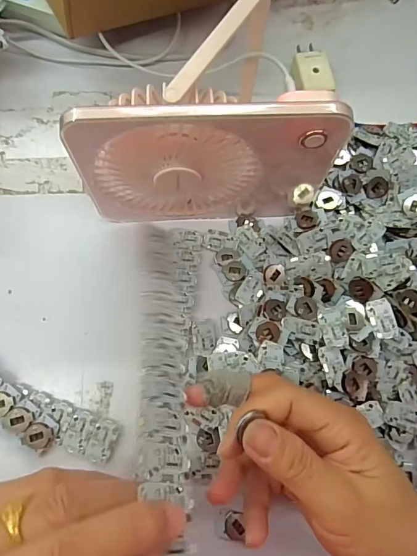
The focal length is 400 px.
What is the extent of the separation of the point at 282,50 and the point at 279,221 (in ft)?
0.64

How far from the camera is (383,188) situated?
350 millimetres

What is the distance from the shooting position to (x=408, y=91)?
40.3cm

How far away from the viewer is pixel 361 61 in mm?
414

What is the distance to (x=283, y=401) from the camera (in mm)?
207

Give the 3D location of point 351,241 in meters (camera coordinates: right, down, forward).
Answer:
(0.118, -0.030, 0.327)

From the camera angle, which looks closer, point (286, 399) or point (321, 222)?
point (286, 399)

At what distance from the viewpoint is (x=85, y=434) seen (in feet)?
0.97

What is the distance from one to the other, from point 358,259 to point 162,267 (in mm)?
162

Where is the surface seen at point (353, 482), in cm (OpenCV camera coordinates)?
(7.1, 10.1, 19.5)

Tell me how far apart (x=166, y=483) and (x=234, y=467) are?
0.150 feet

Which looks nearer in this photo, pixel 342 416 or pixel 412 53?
pixel 342 416

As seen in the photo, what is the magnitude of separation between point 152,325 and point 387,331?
17.7 cm

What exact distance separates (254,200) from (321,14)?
239mm

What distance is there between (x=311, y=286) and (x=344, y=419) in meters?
0.13

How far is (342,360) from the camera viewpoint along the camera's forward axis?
0.971ft

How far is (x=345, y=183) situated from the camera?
0.35 m

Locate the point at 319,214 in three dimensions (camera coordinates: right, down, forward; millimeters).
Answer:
(94, -54, 338)

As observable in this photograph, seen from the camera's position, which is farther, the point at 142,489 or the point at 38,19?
the point at 38,19

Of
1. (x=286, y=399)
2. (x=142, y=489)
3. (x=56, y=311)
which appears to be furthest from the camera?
(x=56, y=311)

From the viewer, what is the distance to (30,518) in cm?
15.7

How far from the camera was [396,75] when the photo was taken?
409 mm

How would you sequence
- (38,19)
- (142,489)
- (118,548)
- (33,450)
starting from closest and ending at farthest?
(118,548) → (142,489) → (33,450) → (38,19)
